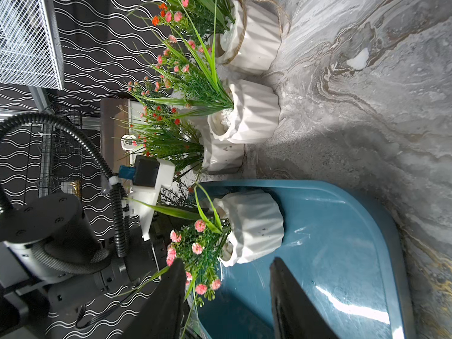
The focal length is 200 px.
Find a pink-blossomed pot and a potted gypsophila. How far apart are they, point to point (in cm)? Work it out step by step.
Pink-blossomed pot: pixel (256, 56), depth: about 29.2 cm
Potted gypsophila: pixel (240, 105), depth: about 26.5 cm
Gap in the image plane: about 7.8 cm
Depth gap = 29.2 - 26.5 = 2.7 cm
Distance = sqrt(gap in the image plane^2 + depth gap^2) = sqrt(7.8^2 + 2.7^2) = 8.3 cm
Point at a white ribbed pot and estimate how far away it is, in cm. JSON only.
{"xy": [251, 211], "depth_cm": 26.7}
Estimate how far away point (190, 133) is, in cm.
38.3
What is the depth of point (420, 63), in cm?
17.2
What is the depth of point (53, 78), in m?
0.446
